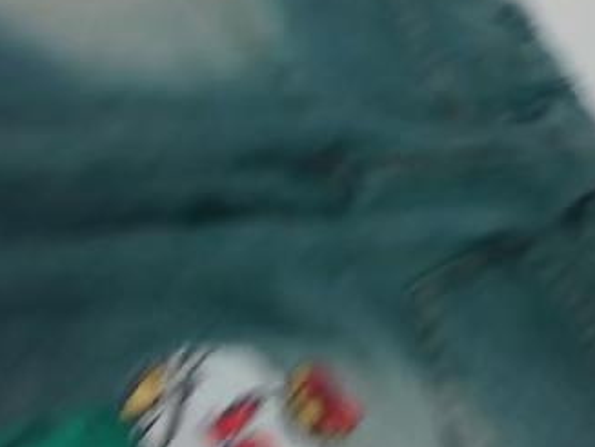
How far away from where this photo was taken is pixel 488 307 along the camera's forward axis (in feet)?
1.400

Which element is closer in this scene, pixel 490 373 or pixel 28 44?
pixel 28 44

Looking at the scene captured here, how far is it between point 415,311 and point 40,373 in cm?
16.3

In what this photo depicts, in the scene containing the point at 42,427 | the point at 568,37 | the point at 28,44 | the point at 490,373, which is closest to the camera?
the point at 42,427

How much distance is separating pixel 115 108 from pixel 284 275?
2.86 inches

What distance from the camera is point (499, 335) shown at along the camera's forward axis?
1.386 ft

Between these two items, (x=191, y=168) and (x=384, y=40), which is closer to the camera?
(x=191, y=168)

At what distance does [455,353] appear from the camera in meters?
0.395

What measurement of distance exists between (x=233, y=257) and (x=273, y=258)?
18 mm

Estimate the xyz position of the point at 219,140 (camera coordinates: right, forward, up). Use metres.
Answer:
(-0.025, 0.351, 0.026)

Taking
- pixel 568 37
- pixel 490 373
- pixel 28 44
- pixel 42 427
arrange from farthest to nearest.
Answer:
pixel 568 37 > pixel 490 373 > pixel 28 44 > pixel 42 427

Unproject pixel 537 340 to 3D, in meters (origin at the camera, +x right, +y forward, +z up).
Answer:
(0.095, 0.440, -0.046)

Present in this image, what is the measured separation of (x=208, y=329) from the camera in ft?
1.026

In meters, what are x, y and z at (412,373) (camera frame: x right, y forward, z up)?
(0.038, 0.372, -0.050)

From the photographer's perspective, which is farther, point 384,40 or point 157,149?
point 384,40

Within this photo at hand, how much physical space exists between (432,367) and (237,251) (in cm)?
9.2

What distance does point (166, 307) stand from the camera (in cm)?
30.4

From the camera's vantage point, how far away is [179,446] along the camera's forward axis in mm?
283

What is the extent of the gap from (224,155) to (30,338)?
0.342 feet

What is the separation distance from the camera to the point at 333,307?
1.172 feet

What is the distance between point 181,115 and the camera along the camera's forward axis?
1.134 feet

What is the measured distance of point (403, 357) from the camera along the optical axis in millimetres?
372
